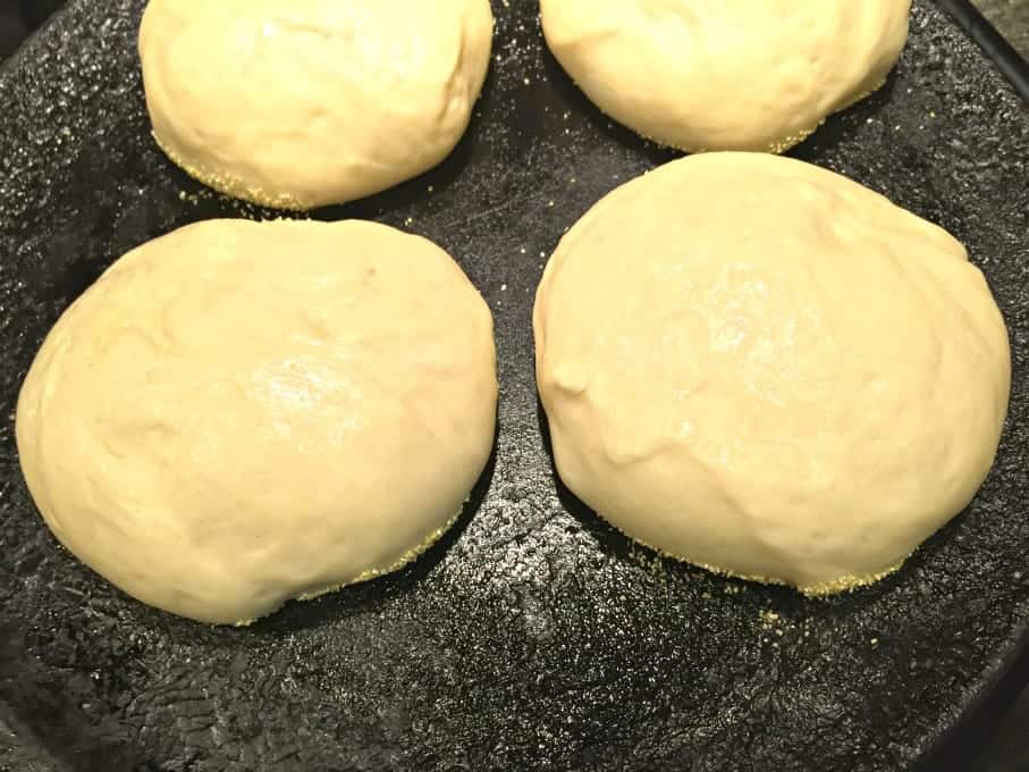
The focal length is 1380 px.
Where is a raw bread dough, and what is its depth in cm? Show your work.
Pixel: (259, 411)
Edge pixels: (27, 479), (490, 343)
Size in pixels = √((490 − 27)² + (479 − 343)²) = 483 px
Real size ≈ 9.5 cm
Depth = focal length × real size ÷ size in pixels = 1380 × 9.5 ÷ 483 = 27.1 cm
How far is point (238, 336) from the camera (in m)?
0.27
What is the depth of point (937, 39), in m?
0.31
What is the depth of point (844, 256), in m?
0.27
